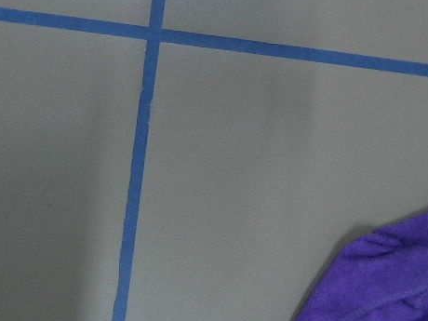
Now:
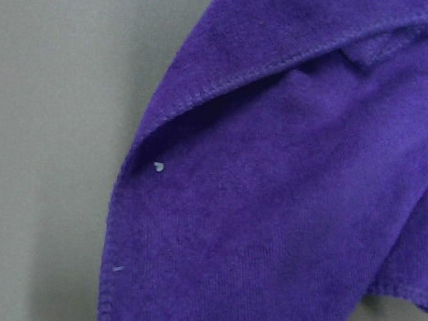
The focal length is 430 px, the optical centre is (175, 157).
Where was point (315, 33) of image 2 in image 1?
[388, 290]
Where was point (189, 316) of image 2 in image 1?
out of view
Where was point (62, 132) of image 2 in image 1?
out of view
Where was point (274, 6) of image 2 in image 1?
[365, 277]
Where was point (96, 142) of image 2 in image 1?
out of view
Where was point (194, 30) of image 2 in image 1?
[318, 291]
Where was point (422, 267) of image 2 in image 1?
out of view
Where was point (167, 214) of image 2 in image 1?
out of view
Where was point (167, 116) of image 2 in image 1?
out of view
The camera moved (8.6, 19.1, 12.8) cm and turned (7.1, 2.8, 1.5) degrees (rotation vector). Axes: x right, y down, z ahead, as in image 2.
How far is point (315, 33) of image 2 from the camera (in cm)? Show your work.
Same point in image 1: (388, 290)
Lens distortion: small
With the camera's turn undone = (388, 290) rotated by (-7.1, -2.8, -1.5) degrees = (376, 341)
Parallax in y = 341 - 33 = 308 px
Pixels from centre = 341 - 157 = 184 px
Depth = (focal length * move down - pixels from centre * move ahead) / parallax = (430 * 19.1 - 184 * 12.8) / 308 = (8213 - 2355.2) / 308 = 5857.8 / 308 = 19.0 cm
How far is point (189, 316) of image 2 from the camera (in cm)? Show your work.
Same point in image 1: out of view, so can't triangulate
Depth by eye: about 17.3 cm
